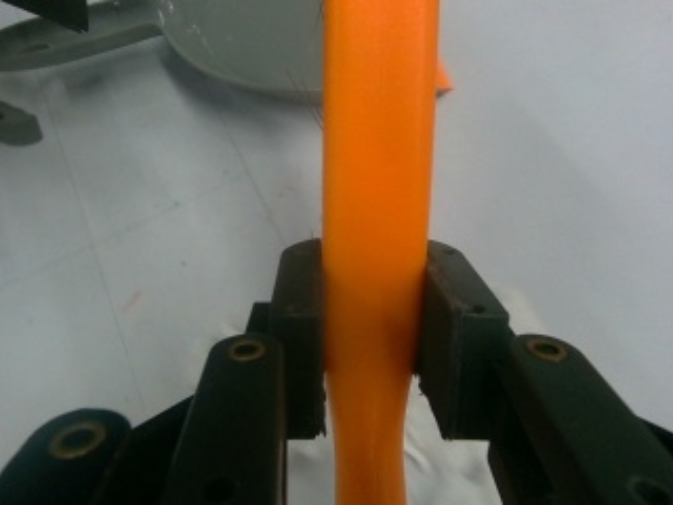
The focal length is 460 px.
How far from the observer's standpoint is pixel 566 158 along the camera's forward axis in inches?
9.46

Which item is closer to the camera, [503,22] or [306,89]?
[306,89]

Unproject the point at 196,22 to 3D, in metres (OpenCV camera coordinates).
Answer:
(-0.083, -0.137, 0.269)

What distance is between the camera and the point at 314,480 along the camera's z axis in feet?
0.626

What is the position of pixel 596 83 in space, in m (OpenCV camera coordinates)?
(0.145, -0.095, 0.257)

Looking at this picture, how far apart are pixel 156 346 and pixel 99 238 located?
6.9 cm

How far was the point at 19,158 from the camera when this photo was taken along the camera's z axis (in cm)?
25.9

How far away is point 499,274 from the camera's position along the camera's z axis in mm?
219

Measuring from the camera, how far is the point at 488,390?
0.077 m

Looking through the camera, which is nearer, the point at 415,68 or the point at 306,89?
the point at 415,68

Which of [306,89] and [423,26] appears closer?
[423,26]

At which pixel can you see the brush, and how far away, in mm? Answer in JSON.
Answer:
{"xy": [377, 190], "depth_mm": 86}

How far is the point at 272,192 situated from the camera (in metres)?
0.243

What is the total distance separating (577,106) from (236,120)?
19.0cm

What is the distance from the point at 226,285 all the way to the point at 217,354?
0.160 m

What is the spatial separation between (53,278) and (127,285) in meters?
0.040

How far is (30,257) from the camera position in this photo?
23.7 centimetres

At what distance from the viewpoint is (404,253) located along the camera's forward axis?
0.089 meters
